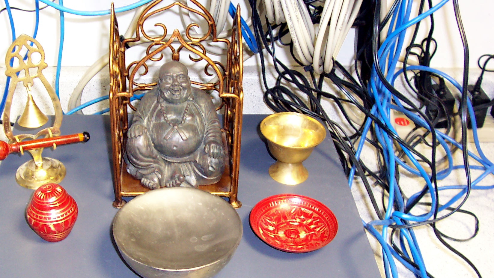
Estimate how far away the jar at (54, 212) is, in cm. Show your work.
Edge pixels: (51, 183), (51, 241)
True size ≈ 6.1 cm
Size in the image = 241 - 183 = 58 px
Focal length ≈ 650 px
Distance from the camera = focal length × true size / size in the image = 650 × 6.1 / 58 = 68.4 cm
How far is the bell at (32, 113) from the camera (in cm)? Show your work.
Edge pixels: (27, 34), (34, 189)
True size ≈ 16.9 cm
Size in the image = √((34 - 27)² + (189 - 34)²) = 155 px
Distance from the camera = focal length × true size / size in the image = 650 × 16.9 / 155 = 70.9 cm
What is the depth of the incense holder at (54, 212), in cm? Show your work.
Edge pixels: (51, 183), (51, 241)
True size ≈ 6.1 cm
Size in the image = 241 - 183 = 58 px
Distance from the camera = focal length × true size / size in the image = 650 × 6.1 / 58 = 68.4 cm
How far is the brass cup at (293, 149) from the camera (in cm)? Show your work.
Edge pixels: (292, 112), (292, 185)
True size ≈ 8.5 cm
Size in the image = 185 - 112 = 73 px
Distance from the camera = focal length × true size / size in the image = 650 × 8.5 / 73 = 75.7 cm
